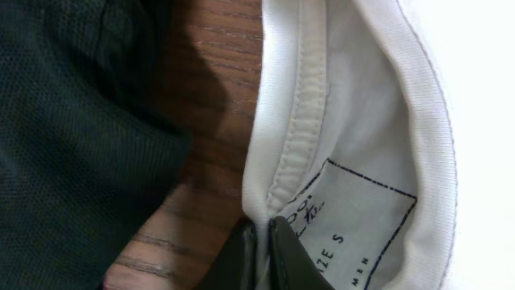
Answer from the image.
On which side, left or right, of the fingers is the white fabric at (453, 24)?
right

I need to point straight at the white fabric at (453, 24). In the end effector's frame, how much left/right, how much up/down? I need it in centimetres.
6.8 right, then 6.1 up

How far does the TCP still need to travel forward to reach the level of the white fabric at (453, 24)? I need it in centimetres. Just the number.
3.7

